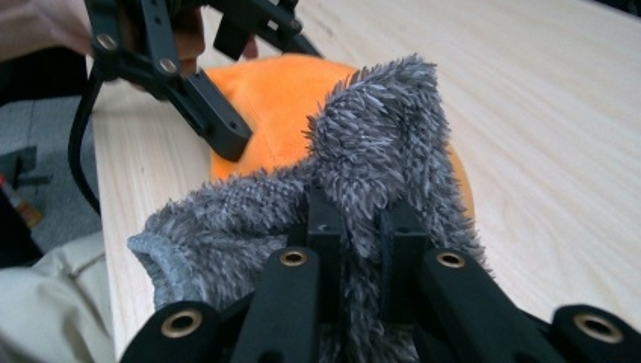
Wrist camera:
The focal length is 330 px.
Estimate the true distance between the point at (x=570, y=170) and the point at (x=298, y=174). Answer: 9.5 inches
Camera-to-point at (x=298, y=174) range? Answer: 3.8 inches
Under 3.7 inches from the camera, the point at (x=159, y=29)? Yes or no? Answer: No
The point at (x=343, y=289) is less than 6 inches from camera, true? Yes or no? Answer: Yes
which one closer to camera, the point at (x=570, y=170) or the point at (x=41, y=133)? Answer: The point at (x=570, y=170)
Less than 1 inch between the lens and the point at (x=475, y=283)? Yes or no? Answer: No
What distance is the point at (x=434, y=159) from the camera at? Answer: 3.6 inches
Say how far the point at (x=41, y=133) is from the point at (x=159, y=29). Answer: 64.8 inches
